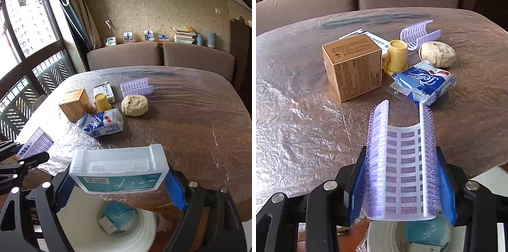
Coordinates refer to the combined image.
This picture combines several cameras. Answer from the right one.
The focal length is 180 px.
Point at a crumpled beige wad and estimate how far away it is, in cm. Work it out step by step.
Location: (437, 55)
Edge pixels: (421, 44), (453, 62)
Span in pixels = √((453 - 421)² + (62 - 44)²) = 37 px
Actual span ≈ 5.5 cm
Distance = focal length × actual span / span in pixels = 180 × 5.5 / 37 = 26.8 cm
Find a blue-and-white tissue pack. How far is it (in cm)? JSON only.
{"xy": [425, 85], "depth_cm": 19.5}
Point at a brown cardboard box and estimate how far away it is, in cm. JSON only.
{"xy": [352, 68], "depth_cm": 18.1}
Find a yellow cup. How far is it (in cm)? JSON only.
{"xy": [396, 56], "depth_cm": 22.4}
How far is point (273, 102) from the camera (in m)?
0.198
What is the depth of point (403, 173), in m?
0.091
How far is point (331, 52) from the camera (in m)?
0.176
